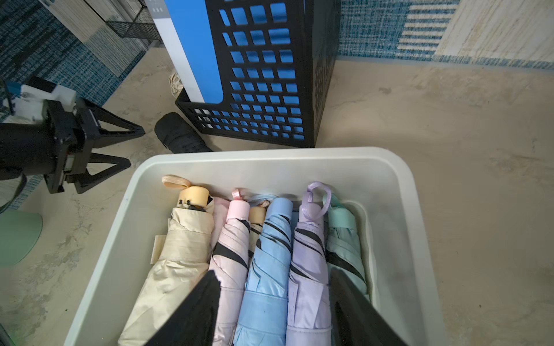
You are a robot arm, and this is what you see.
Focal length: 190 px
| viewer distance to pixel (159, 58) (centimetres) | 62 |
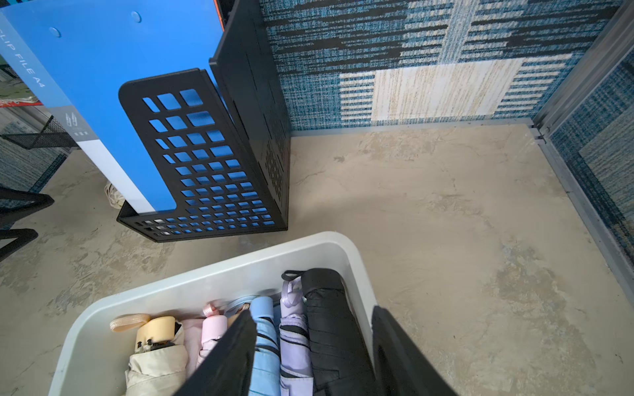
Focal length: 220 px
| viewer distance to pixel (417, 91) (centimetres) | 46 |
